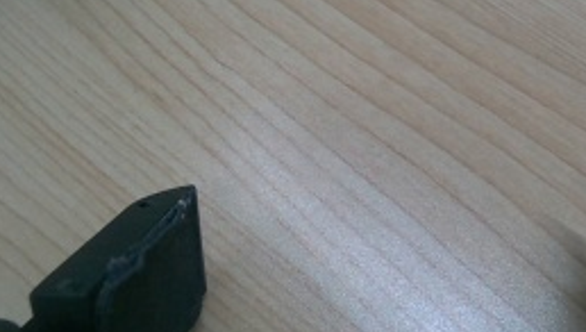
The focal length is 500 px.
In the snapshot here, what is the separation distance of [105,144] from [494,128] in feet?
0.310

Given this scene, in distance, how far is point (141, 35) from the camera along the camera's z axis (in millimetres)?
145

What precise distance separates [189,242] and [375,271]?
0.040 meters

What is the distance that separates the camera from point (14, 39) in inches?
5.86

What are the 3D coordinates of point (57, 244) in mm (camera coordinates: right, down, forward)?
(-51, 17, 115)

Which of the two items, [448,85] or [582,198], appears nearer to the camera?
[582,198]

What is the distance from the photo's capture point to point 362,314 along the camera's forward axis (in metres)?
0.098

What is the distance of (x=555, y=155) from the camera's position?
0.110 m

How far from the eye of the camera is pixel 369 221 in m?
0.108

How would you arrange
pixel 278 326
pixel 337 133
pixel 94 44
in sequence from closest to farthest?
pixel 278 326 → pixel 337 133 → pixel 94 44

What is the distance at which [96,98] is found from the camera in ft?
0.442

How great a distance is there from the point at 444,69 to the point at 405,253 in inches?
2.06

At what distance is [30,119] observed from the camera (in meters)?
0.134

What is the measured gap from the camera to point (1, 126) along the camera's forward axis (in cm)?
13.4

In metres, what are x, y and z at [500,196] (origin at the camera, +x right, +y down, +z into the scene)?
(0.047, 0.007, 0.107)

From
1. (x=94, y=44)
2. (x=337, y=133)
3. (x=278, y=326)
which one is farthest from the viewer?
(x=94, y=44)

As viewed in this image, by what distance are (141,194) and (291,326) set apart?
0.047m

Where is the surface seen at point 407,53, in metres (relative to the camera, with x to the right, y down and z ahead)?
(0.031, -0.030, 0.131)

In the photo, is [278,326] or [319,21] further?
[319,21]

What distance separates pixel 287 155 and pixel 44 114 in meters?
0.064

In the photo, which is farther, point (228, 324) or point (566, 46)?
point (566, 46)

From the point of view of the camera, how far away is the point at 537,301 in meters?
0.094
